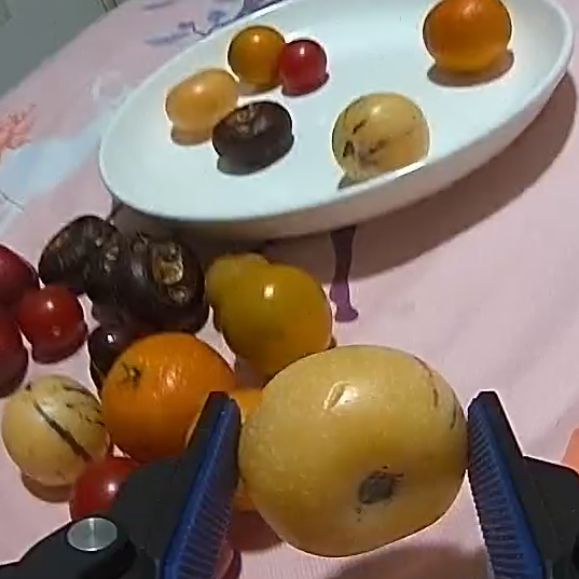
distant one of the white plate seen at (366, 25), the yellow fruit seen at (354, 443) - the white plate
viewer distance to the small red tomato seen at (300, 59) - 37.8 cm
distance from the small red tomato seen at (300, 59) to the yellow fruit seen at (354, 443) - 30.4 cm
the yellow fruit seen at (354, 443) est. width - 4.2 cm
